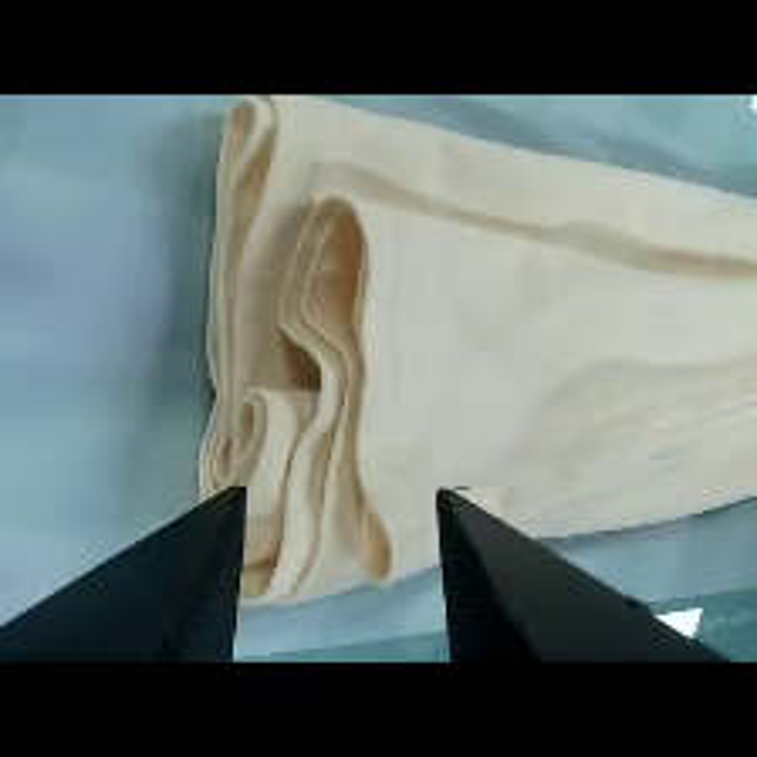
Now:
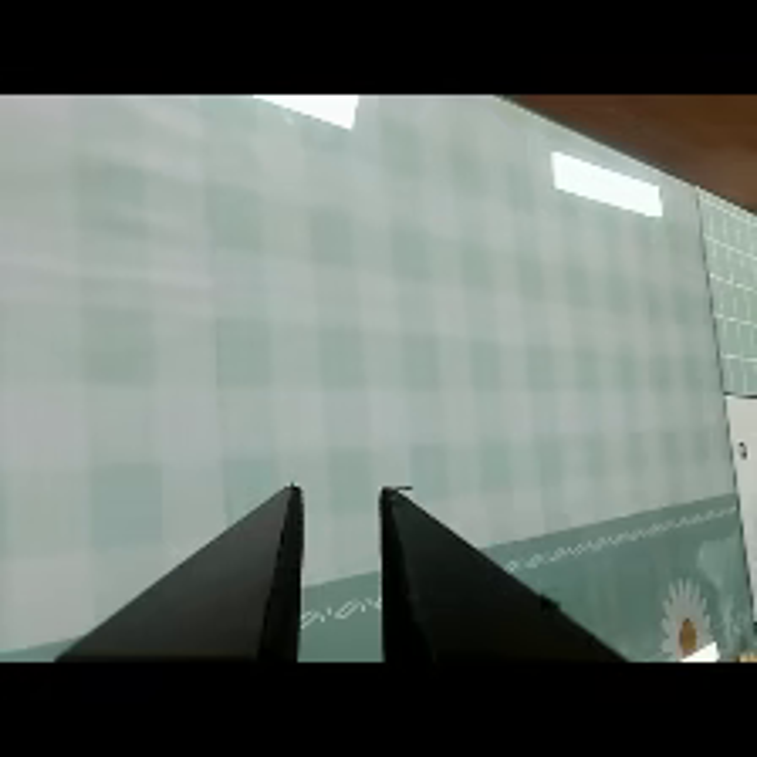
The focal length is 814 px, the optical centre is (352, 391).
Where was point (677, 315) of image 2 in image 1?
out of view
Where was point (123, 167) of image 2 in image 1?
out of view
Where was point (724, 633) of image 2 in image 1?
out of view
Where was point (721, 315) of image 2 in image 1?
out of view
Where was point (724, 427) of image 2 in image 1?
out of view
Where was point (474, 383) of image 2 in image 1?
out of view
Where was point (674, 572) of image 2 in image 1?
out of view
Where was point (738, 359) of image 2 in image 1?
out of view
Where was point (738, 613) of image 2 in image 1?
out of view
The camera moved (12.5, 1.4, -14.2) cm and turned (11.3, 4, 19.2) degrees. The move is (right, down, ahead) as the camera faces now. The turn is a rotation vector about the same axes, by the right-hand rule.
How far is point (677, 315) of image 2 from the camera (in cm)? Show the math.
Match in image 1: out of view, so can't triangulate
Estimated depth ≈ 87.2 cm
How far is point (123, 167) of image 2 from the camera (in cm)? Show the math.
Match in image 1: out of view, so can't triangulate
Estimated depth ≈ 41.4 cm
